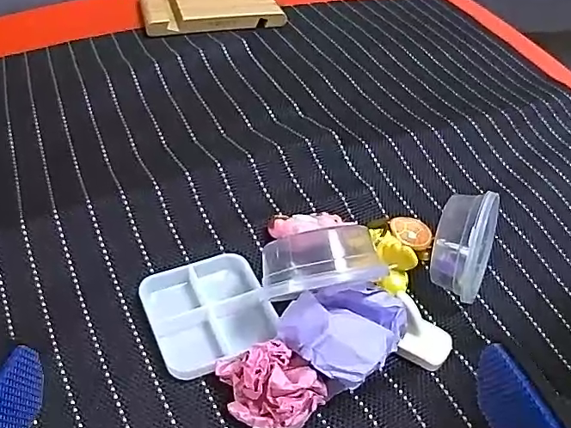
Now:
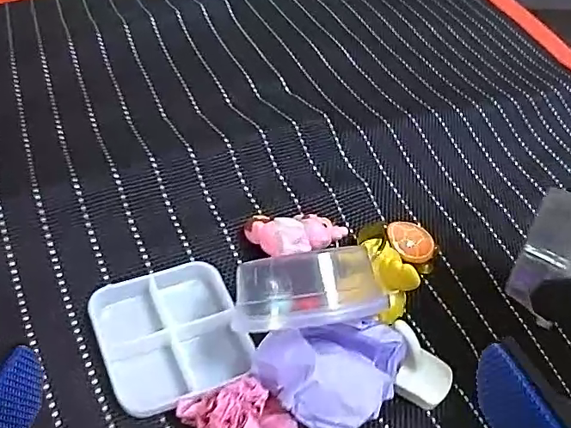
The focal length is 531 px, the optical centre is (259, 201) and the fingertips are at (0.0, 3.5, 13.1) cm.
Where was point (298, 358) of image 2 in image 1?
[315, 318]
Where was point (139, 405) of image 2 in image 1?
[183, 369]
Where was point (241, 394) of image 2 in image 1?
[268, 350]
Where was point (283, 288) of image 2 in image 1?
[299, 259]
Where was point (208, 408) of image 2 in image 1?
[242, 364]
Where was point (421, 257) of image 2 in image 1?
[421, 245]
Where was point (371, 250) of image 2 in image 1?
[375, 237]
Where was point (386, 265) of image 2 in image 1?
[387, 247]
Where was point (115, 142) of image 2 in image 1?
[153, 162]
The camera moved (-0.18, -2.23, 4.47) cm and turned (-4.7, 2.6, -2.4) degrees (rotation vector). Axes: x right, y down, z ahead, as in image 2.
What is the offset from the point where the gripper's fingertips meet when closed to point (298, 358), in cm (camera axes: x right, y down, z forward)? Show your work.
In image 1: (315, 318)
Lens distortion: small
Without the rotation = (315, 318) rotated by (4.7, -2.6, 2.4) degrees = (286, 274)
Shift in y = 274 - 358 = -84 px
Pixels from centre = 274 - 201 = 73 px
Depth = (focal length * move down - pixels from centre * move ahead) / shift = (531 * (-2.23) - 73 * 4.47) / (-84) = (-1184.13 - 326.31) / (-84) = -1510.44 / (-84) = 18.0 cm
Right of the camera: about 1.4 cm
Down from the camera: about 5.5 cm
From the fingertips = (right, down, depth) - fingertips = (1.4, 5.5, 18.0) - (0.0, 3.5, 13.1) = (1.4, 2.0, 4.9) cm
Between the fingers? no
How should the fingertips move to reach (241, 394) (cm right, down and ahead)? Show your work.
In image 1: (268, 350)
Lens distortion: small
Without the rotation = (268, 350) rotated by (4.7, -2.6, 2.4) degrees = (239, 304)
Shift in y = 304 - 394 = -90 px
Pixels from centre = 304 - 201 = 103 px
Depth = (focal length * move down - pixels from centre * move ahead) / shift = (531 * (-2.23) - 103 * 4.47) / (-90) = (-1184.13 - 460.41) / (-90) = -1644.54 / (-90) = 18.3 cm
Right of the camera: about -0.7 cm
Down from the camera: about 6.9 cm
From the fingertips = (right, down, depth) - fingertips = (-0.7, 6.9, 18.3) - (0.0, 3.5, 13.1) = (-0.7, 3.4, 5.2) cm
Between the fingers? no
